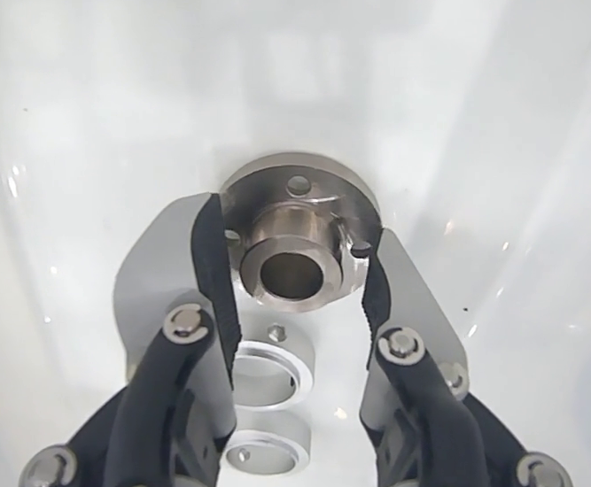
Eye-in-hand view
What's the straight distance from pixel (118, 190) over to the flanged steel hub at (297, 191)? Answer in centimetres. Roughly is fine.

It comes to 6 centimetres.

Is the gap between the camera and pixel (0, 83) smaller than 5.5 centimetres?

no

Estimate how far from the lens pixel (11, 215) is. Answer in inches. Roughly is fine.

Roughly 6 inches.

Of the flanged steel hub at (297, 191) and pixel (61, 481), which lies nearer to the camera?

Pretty sure it's pixel (61, 481).

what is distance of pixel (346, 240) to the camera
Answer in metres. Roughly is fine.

0.13 metres or so.

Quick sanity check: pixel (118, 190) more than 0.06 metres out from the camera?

yes

